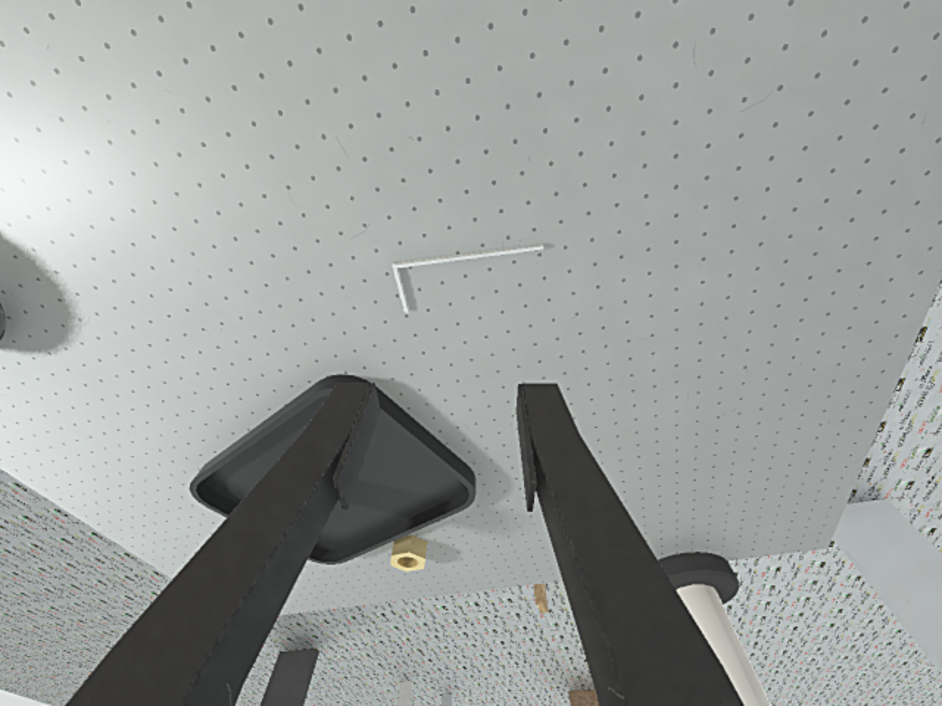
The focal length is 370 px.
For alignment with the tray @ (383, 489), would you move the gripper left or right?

Going by the photo, left.

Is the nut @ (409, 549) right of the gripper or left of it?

Left, judging by the image.

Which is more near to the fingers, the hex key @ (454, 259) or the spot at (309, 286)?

It would be the hex key @ (454, 259).

